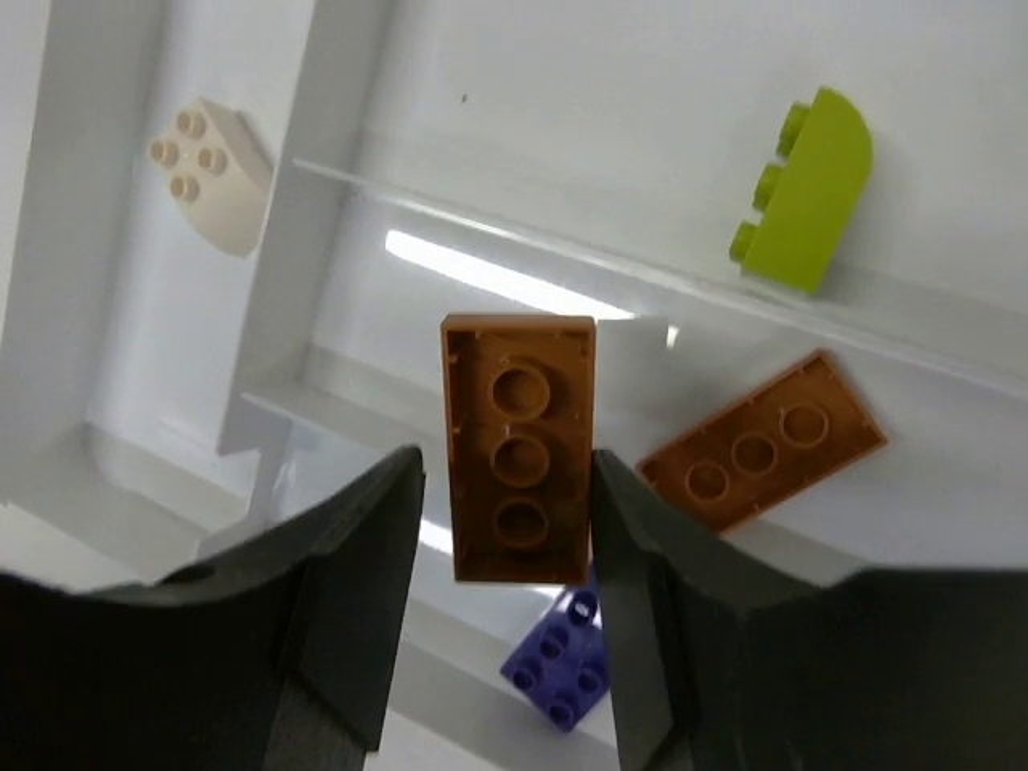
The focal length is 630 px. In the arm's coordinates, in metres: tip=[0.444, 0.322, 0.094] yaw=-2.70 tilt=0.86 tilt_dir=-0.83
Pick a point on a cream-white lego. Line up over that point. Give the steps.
Cream-white lego: pixel (209, 174)
Going straight down, the gripper lands at: (503, 461)
Error right in the image ~ -0.131 m
Error up in the image ~ 0.090 m
Image right, in the arm's axes = (cos(yaw), sin(yaw)) = (cos(-2.70), sin(-2.70)) = (-0.904, -0.427)
Image up, in the arm's axes = (-sin(yaw), cos(yaw)) = (0.427, -0.904)
Move = error right * image right + error up * image up = -0.131 * (-0.904, -0.427) + 0.090 * (0.427, -0.904) = (0.157, -0.025) m
New position = tip + move = (0.444, 0.322) + (0.157, -0.025) = (0.601, 0.297) m
Length of the move = sqrt(0.157**2 + (-0.025)**2) = 0.159 m
Lined up to begin with (within 0.02 m)? 0.159 >= 0.02, so no
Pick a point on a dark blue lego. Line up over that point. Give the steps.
Dark blue lego: pixel (561, 662)
Going straight down, the gripper lands at: (503, 461)
Error right in the image ~ -0.002 m
Error up in the image ~ -0.077 m
Image right, in the arm's axes = (cos(yaw), sin(yaw)) = (cos(-2.70), sin(-2.70)) = (-0.904, -0.427)
Image up, in the arm's axes = (-sin(yaw), cos(yaw)) = (0.427, -0.904)
Move = error right * image right + error up * image up = -0.002 * (-0.904, -0.427) + (-0.077) * (0.427, -0.904) = (-0.031, 0.070) m
New position = tip + move = (0.444, 0.322) + (-0.031, 0.070) = (0.413, 0.392) m
Length of the move = sqrt((-0.031)**2 + 0.070**2) = 0.077 m
Lined up to begin with (within 0.02 m)? 0.077 >= 0.02, so no
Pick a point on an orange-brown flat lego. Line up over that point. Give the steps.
Orange-brown flat lego: pixel (518, 445)
Going straight down, the gripper lands at: (503, 461)
Error right in the image ~ 0.007 m
Error up in the image ~ 0.006 m
Image right, in the arm's axes = (cos(yaw), sin(yaw)) = (cos(-2.70), sin(-2.70)) = (-0.904, -0.427)
Image up, in the arm's axes = (-sin(yaw), cos(yaw)) = (0.427, -0.904)
Move = error right * image right + error up * image up = 0.007 * (-0.904, -0.427) + 0.006 * (0.427, -0.904) = (-0.004, -0.008) m
New position = tip + move = (0.444, 0.322) + (-0.004, -0.008) = (0.440, 0.314) m
Length of the move = sqrt((-0.004)**2 + (-0.008)**2) = 0.009 m
Lined up to begin with (within 0.02 m)? 0.009 < 0.02, so yes
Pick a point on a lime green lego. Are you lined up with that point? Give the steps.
Lime green lego: pixel (803, 193)
Going straight down, the gripper lands at: (503, 461)
Error right in the image ~ 0.067 m
Error up in the image ~ 0.065 m
Image right, in the arm's axes = (cos(yaw), sin(yaw)) = (cos(-2.70), sin(-2.70)) = (-0.904, -0.427)
Image up, in the arm's axes = (-sin(yaw), cos(yaw)) = (0.427, -0.904)
Move = error right * image right + error up * image up = 0.067 * (-0.904, -0.427) + 0.065 * (0.427, -0.904) = (-0.033, -0.087) m
New position = tip + move = (0.444, 0.322) + (-0.033, -0.087) = (0.411, 0.235) m
Length of the move = sqrt((-0.033)**2 + (-0.087)**2) = 0.093 m
Lined up (within 0.02 m)? 0.093 >= 0.02, so no
